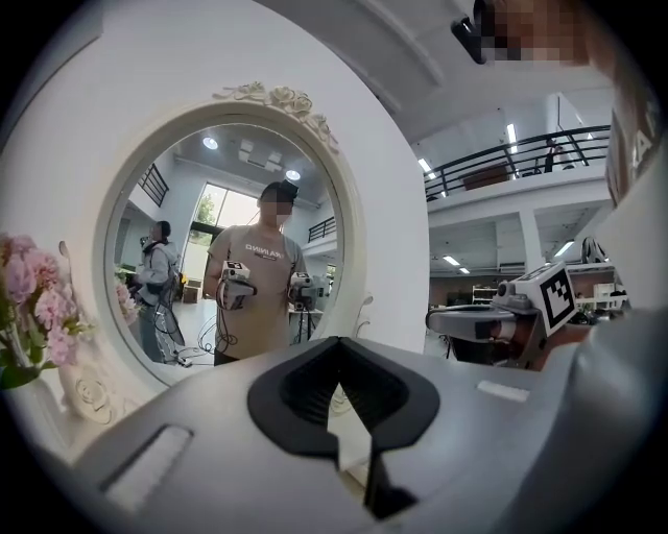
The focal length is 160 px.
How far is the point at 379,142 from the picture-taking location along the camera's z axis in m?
0.505

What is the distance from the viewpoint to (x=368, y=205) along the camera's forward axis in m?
0.406

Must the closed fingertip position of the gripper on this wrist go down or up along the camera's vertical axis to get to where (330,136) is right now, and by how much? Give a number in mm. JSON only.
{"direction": "up", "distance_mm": 357}

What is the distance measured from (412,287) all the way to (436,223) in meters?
2.493

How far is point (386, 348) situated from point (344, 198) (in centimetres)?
33.3

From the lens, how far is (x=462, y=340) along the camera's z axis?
0.144m

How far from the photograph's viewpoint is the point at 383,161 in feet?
1.645

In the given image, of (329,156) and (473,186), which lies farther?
(473,186)

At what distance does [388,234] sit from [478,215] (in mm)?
2549

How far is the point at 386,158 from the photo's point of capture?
528mm

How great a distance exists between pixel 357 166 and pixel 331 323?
403 millimetres

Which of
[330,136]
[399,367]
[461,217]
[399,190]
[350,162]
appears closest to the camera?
[399,367]

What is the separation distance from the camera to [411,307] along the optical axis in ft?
1.938

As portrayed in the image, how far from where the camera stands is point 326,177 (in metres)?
0.353

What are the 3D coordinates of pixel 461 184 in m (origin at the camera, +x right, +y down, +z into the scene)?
(2.353, -1.499, 2.299)

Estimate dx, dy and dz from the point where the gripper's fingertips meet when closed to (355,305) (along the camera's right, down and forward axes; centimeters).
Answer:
(3.4, 3.7, 22.6)

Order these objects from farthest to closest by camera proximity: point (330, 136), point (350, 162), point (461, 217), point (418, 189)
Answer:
point (461, 217) > point (418, 189) > point (350, 162) > point (330, 136)

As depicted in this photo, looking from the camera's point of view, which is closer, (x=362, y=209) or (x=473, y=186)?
(x=362, y=209)

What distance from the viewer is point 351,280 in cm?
33.8

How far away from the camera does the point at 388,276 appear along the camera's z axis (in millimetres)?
460

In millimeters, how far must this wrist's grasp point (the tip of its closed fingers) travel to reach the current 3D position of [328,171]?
360

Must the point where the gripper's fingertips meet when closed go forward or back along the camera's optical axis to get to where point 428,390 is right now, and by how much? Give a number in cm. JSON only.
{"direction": "back", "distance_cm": 6.8}

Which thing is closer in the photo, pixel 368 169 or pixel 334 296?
pixel 334 296

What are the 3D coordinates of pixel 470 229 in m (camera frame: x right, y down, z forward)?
(2.485, -0.631, 2.371)

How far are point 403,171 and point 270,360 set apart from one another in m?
0.828

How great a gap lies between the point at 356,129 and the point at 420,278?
64.9 centimetres

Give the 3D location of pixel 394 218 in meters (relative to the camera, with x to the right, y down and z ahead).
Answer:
(0.198, -0.156, 0.510)
